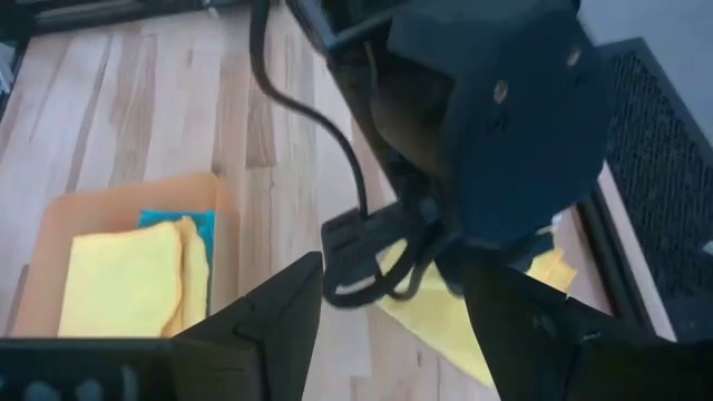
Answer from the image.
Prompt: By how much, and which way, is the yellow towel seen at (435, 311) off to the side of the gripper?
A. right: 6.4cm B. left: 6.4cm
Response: A. right: 6.4cm

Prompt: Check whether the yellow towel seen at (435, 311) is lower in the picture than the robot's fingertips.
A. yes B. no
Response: A. yes

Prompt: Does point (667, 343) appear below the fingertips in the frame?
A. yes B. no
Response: A. yes

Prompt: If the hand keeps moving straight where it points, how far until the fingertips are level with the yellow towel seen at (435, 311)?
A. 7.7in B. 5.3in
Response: A. 7.7in

